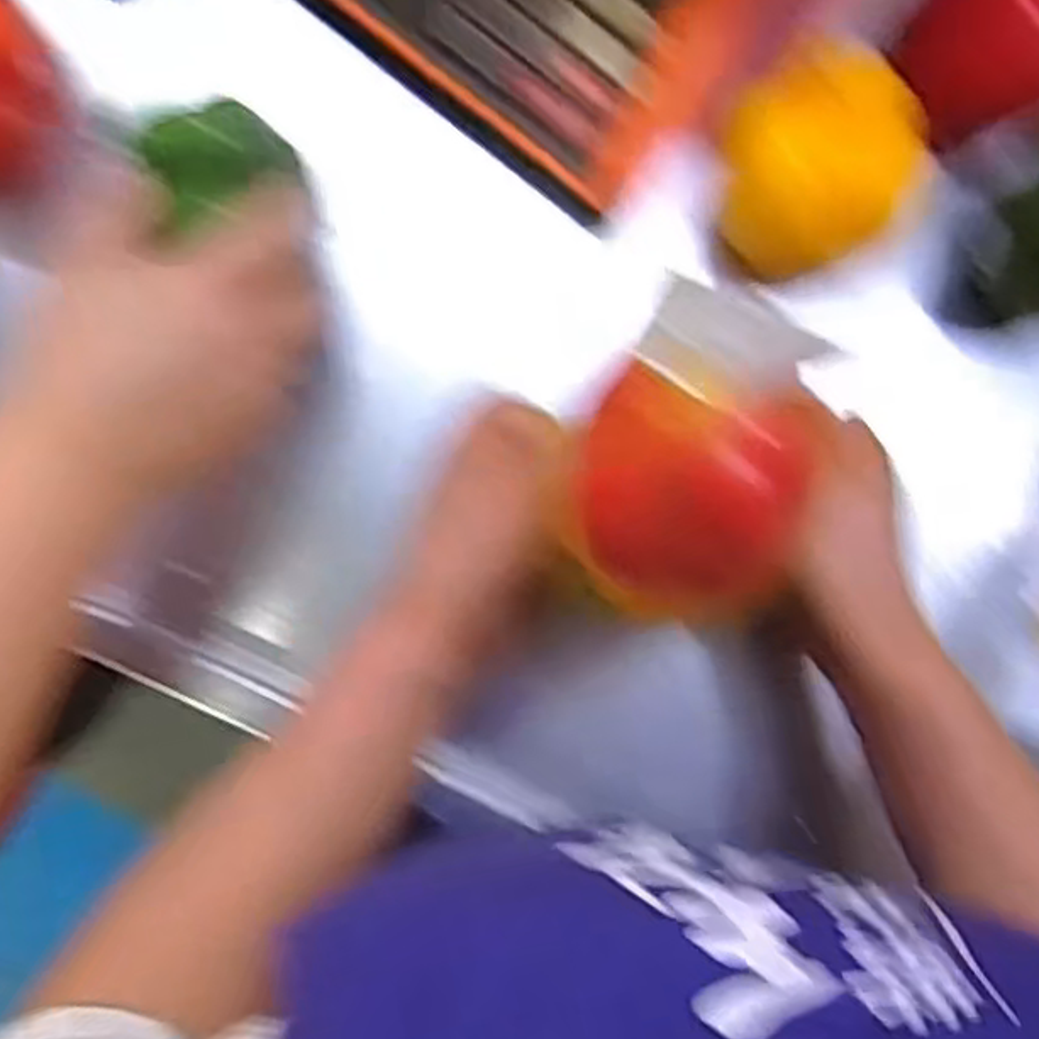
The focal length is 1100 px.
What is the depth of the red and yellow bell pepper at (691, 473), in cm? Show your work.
Endpoints: (637, 359), (637, 616)
Actual size ≈ 7.4 cm
Size in the image = 616 - 359 = 257 px
Depth = focal length × actual size / size in the image = 1100 × 7.4 / 257 = 31.7 cm
